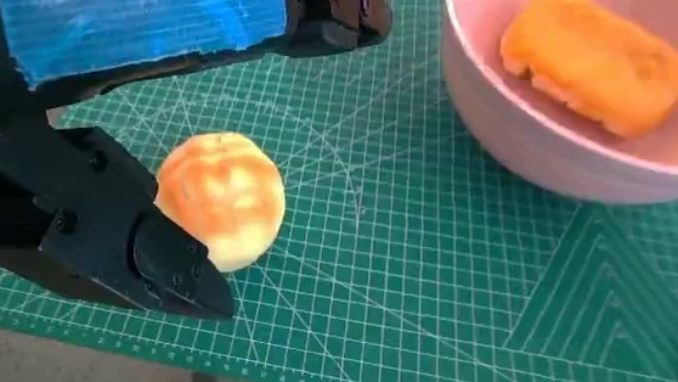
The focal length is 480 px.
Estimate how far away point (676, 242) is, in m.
0.282
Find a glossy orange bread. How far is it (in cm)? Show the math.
Location: (585, 56)
Edge pixels: (568, 106), (619, 17)
Apparent size = √((619 - 568)² + (106 - 17)²) = 103 px
True size ≈ 6.4 cm
Distance from the camera = focal length · true size / apparent size = 480 · 6.4 / 103 = 29.8 cm
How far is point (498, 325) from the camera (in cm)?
25.4
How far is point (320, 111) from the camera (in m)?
0.336
